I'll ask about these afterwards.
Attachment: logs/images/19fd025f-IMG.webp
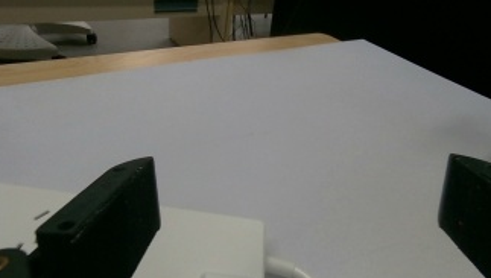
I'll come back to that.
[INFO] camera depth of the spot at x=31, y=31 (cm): 160.0
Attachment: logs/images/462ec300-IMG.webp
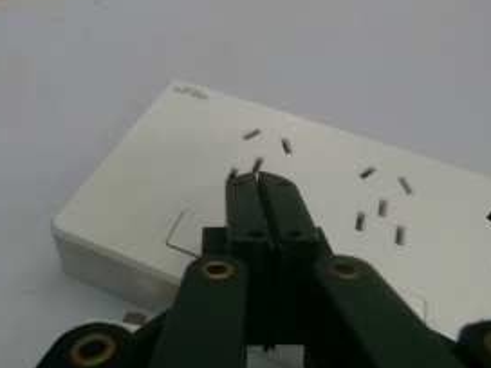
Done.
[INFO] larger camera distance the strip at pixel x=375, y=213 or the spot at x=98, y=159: spot at x=98, y=159
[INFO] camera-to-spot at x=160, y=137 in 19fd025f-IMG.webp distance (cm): 30.4
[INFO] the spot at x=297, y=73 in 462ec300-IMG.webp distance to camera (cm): 22.8
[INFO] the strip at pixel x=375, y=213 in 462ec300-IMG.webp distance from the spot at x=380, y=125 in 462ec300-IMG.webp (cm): 8.9
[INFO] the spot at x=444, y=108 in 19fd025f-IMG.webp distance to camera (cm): 45.1
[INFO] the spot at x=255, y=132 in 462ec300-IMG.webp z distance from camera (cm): 14.9
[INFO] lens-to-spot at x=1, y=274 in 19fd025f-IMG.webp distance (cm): 5.7
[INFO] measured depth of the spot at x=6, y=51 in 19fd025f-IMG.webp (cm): 147.8
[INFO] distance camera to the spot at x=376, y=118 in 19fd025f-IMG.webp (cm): 39.5
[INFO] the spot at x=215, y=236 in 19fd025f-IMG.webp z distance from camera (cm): 19.4
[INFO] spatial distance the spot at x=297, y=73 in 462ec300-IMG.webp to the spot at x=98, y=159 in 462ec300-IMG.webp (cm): 12.5
